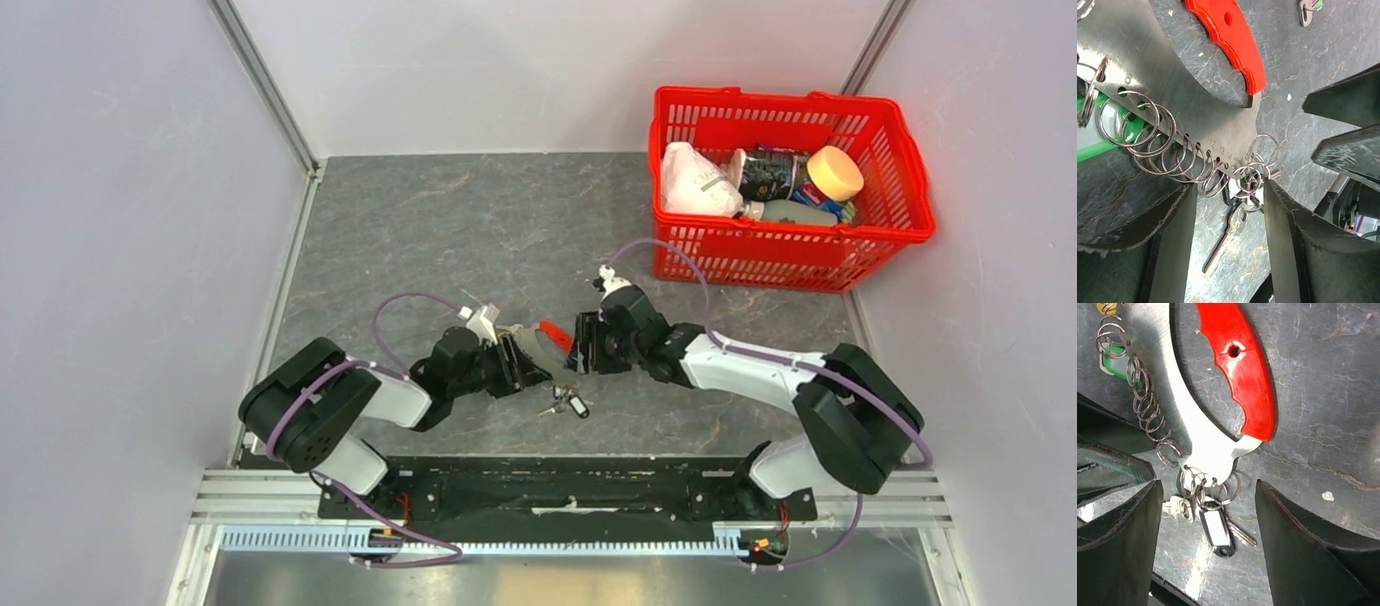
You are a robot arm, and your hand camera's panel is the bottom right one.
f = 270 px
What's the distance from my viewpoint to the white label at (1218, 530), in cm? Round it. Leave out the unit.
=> 21
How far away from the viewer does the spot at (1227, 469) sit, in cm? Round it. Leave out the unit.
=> 20
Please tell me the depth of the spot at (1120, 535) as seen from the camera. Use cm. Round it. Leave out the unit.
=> 8
